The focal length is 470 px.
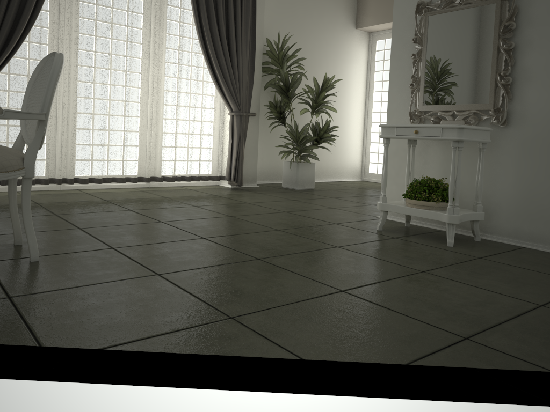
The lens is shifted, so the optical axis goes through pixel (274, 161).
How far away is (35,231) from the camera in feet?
9.82

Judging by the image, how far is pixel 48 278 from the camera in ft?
6.83

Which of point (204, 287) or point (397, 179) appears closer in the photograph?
point (204, 287)

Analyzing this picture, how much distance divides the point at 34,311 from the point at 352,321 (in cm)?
115

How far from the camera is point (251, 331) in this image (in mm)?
1618

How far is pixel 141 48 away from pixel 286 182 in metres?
2.49

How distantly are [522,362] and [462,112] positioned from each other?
2.38 m

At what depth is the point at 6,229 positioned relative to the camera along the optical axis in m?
3.01

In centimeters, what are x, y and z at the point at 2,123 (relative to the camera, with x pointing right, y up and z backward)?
(-253, 35, -441)

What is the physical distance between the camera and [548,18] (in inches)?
124

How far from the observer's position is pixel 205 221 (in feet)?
11.9

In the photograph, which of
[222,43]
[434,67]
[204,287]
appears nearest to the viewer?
[204,287]

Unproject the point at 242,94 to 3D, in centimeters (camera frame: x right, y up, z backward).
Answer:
(-40, 81, -579)

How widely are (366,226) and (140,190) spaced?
8.94 ft

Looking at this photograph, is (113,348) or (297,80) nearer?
(113,348)

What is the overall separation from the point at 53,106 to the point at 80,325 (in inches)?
142

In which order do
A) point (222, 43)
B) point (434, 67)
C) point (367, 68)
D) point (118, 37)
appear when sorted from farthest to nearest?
1. point (367, 68)
2. point (222, 43)
3. point (118, 37)
4. point (434, 67)

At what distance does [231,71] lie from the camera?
5.59 m

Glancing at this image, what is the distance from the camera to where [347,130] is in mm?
7810

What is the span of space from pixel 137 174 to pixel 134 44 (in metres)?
1.42

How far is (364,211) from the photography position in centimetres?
452

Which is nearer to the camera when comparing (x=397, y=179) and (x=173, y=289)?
(x=173, y=289)

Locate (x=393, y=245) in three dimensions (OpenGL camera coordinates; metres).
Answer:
(0.77, -0.55, -3.09)
